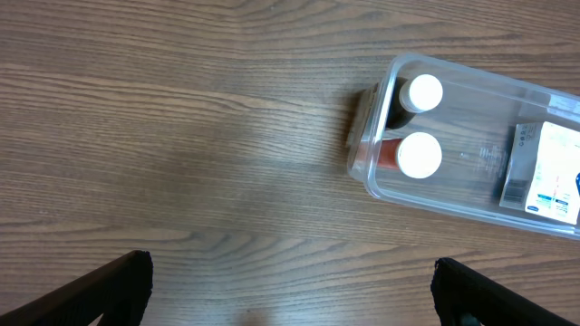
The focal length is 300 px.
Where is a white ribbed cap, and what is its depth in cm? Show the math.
Position in the image: (421, 91)
Edge pixels: (401, 103), (441, 85)
Apparent size = √((441 − 401)² + (103 − 85)²) = 44 px
True size ≈ 3.4 cm
Depth = focal length × true size / apparent size = 300 × 3.4 / 44 = 23.2 cm
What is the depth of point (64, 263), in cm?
32.2
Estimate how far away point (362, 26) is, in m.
0.350
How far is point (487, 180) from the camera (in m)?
0.380
